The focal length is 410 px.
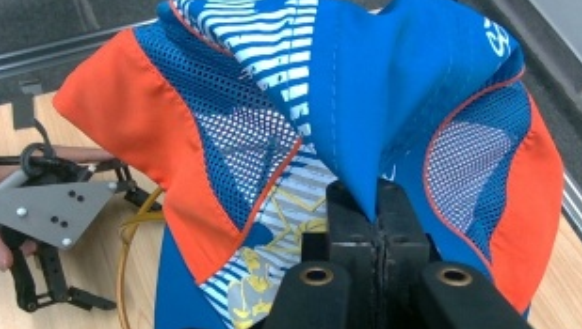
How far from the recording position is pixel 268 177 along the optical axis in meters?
0.130

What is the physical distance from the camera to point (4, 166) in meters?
0.333

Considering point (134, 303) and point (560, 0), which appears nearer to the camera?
point (134, 303)

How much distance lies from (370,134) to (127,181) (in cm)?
35.2

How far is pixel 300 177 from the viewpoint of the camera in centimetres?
12.6

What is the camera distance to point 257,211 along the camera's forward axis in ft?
0.434

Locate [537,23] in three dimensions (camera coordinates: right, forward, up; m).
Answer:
(0.877, 1.399, 0.503)

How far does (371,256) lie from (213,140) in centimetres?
7.8

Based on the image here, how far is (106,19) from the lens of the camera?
1355 mm

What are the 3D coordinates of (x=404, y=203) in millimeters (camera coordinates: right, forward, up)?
(26, 92, -9)

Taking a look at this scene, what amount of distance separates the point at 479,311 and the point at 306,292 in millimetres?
27

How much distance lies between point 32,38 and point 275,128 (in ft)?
4.736

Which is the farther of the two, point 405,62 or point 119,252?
point 119,252

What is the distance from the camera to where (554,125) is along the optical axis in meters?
1.270

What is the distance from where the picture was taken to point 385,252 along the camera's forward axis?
78mm

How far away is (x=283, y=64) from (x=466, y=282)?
0.061 metres

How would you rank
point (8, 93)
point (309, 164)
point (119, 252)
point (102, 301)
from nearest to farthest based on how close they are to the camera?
1. point (309, 164)
2. point (102, 301)
3. point (119, 252)
4. point (8, 93)

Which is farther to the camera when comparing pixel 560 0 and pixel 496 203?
pixel 560 0

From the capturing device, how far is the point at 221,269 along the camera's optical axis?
5.48 inches

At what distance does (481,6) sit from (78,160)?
155.7cm

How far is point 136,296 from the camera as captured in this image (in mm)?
397

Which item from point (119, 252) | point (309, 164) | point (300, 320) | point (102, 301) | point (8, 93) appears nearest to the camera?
point (300, 320)

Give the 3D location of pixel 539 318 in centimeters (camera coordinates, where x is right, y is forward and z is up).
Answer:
(26.3, 40.3, -16.3)
